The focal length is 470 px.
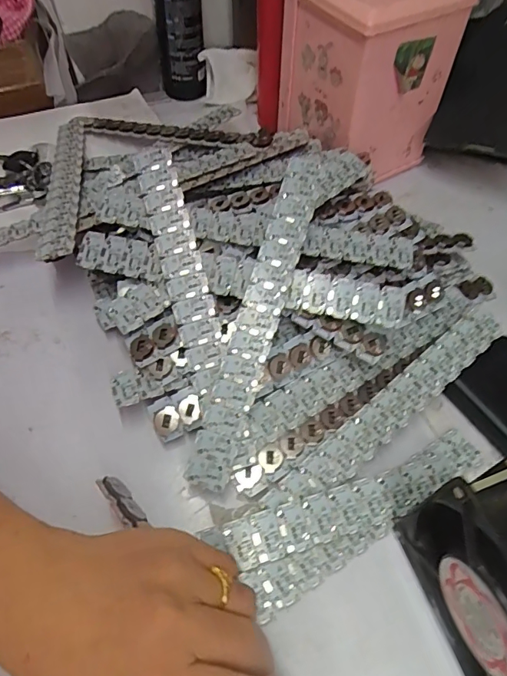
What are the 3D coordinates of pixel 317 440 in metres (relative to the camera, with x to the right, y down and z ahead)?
(0.046, 0.074, 0.341)

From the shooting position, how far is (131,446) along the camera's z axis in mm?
350

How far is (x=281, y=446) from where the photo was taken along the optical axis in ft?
1.118

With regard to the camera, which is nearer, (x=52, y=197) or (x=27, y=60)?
(x=52, y=197)

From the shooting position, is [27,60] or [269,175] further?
[27,60]

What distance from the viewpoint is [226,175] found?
0.434m

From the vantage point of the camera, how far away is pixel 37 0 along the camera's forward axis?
0.626m

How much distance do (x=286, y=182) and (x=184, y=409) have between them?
189mm

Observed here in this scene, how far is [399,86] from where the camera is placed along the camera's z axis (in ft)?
1.363

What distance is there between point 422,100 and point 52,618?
0.500 meters

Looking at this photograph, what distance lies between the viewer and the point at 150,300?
1.178 ft

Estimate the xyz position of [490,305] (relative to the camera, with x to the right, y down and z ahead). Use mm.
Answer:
(219, -31, 425)

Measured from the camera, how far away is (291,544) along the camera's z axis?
30.8 cm

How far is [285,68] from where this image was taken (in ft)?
1.533

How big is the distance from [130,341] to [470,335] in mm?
265

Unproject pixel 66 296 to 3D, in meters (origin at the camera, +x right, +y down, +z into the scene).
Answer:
(-0.163, -0.037, 0.412)

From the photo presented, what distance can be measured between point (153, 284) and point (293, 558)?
0.715ft

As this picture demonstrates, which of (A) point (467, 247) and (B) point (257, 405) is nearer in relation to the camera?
(B) point (257, 405)

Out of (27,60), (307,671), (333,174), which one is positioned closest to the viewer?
(307,671)

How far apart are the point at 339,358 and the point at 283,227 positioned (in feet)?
0.363

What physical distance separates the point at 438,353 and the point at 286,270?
0.447 ft

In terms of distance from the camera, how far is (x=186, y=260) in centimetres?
35.5

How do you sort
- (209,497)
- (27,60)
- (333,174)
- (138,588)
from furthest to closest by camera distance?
(27,60), (333,174), (209,497), (138,588)
